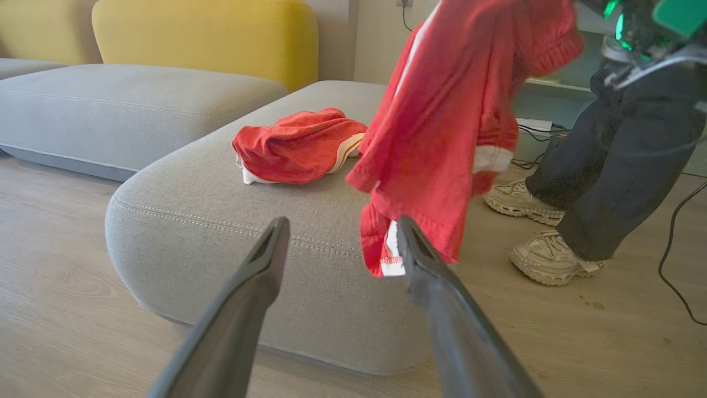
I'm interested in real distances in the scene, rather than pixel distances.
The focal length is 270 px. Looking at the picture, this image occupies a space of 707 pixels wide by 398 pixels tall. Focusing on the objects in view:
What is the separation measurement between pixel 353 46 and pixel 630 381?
4.998 ft

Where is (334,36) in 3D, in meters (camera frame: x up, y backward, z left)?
(0.732, -1.274, 0.078)

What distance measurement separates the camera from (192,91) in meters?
0.875

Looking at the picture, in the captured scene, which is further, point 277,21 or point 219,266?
point 277,21

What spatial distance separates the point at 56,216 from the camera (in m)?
0.826

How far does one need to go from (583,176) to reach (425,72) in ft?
2.997

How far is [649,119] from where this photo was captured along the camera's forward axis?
513 millimetres

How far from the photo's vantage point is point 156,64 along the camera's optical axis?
1.253 metres

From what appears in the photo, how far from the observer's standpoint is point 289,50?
1.118 metres

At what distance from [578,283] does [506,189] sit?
406 millimetres

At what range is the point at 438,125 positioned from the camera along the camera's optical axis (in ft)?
0.602

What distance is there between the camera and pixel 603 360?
1.876 feet

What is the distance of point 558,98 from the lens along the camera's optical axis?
55.24 inches

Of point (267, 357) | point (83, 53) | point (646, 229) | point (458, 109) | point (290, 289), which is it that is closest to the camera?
point (458, 109)

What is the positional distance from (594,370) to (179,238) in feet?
2.808

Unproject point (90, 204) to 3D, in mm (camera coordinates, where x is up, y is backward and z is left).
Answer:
(-51, -891, 885)

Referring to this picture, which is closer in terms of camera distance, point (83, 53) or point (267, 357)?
point (267, 357)

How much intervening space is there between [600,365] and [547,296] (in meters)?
0.187

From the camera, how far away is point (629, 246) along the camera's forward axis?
91.9cm

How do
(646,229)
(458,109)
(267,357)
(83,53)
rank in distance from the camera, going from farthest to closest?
(83,53) > (646,229) > (267,357) > (458,109)

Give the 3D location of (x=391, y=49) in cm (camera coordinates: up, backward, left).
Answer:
(73.8, -140.7, -21.3)

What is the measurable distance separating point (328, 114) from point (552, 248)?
746mm

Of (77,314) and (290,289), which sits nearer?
(290,289)
